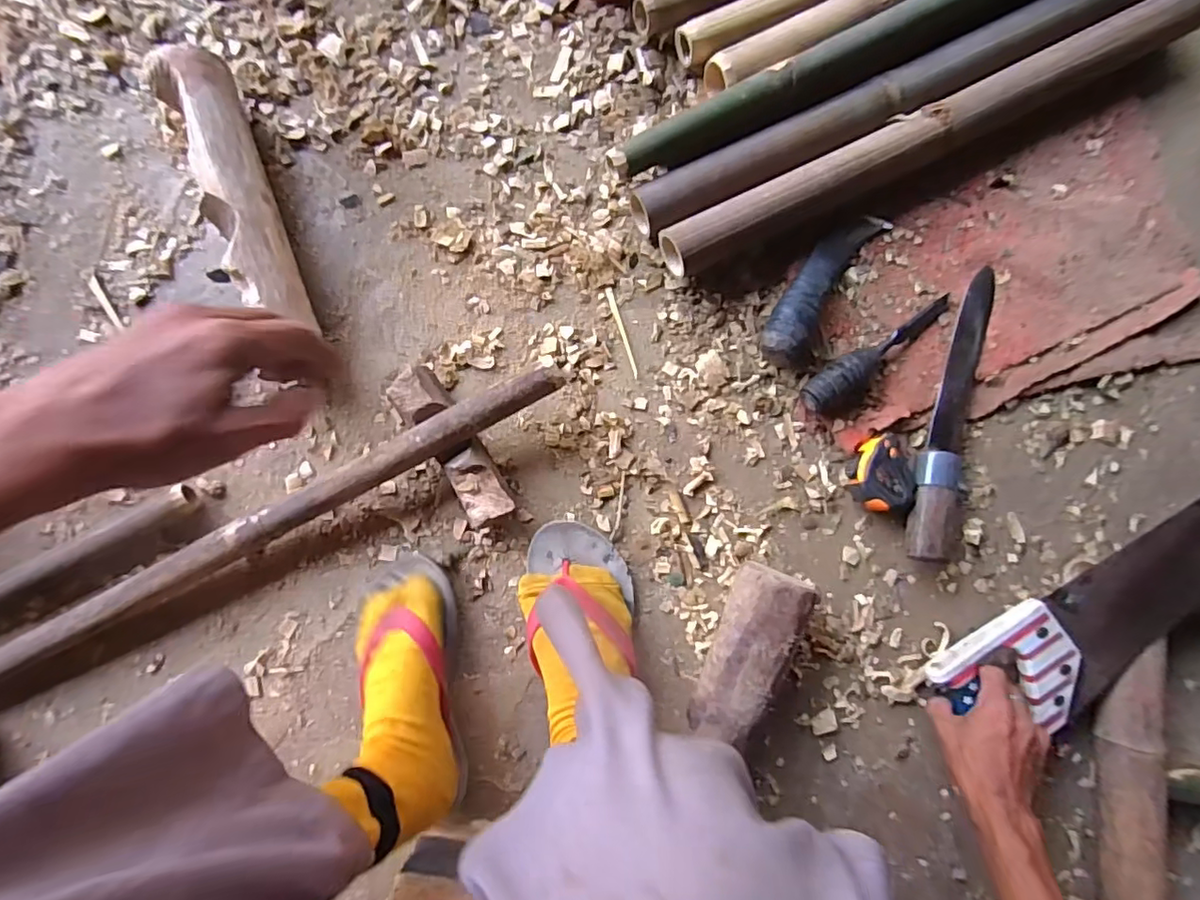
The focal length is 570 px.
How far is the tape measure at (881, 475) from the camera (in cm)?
58.5
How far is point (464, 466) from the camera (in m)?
0.542
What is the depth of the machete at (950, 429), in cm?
58.9
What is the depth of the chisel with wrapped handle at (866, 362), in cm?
59.3
